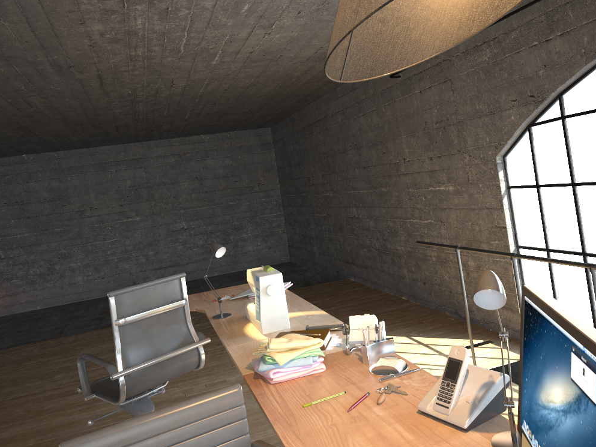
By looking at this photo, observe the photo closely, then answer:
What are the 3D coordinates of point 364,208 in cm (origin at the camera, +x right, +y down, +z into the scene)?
(80, -18, 640)

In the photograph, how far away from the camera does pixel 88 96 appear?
5028 mm

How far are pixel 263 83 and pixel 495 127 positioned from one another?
264 cm

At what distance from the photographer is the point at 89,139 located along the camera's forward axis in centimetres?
805

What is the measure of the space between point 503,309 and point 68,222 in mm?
7421

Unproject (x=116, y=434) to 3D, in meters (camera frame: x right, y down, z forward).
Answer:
(-0.46, 0.53, 1.41)

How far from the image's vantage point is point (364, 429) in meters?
1.46

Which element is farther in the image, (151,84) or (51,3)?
(151,84)

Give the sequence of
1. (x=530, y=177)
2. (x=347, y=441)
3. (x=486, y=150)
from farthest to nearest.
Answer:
(x=530, y=177) → (x=486, y=150) → (x=347, y=441)

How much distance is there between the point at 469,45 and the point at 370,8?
3.51 m

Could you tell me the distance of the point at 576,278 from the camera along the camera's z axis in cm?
1916

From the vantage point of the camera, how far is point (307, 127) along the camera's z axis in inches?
312

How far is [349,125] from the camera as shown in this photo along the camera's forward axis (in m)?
6.42

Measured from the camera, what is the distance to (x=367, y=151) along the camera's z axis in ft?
19.8

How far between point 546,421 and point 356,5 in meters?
0.80

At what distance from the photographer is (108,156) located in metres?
9.23

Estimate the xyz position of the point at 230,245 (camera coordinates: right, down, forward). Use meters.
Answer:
(-1.25, 0.40, 9.90)

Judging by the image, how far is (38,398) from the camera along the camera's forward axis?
4.36 metres

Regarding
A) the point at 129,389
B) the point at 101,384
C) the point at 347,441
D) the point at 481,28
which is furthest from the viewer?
the point at 101,384

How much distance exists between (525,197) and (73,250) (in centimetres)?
2281

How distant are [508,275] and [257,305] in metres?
2.31

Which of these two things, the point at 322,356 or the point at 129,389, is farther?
the point at 129,389

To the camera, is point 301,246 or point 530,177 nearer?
point 301,246
